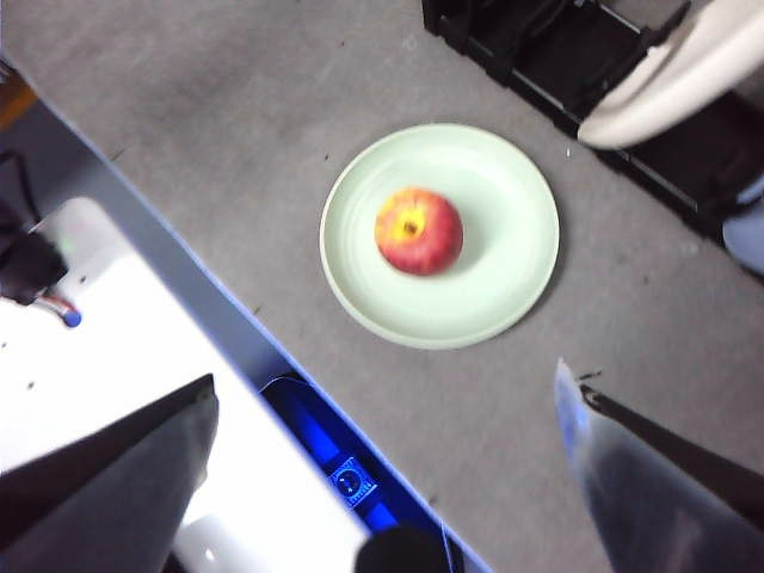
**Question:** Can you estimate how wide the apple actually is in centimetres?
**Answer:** approximately 7 cm

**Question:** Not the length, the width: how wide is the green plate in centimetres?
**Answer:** approximately 20 cm

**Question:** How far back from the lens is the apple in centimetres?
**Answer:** approximately 40 cm

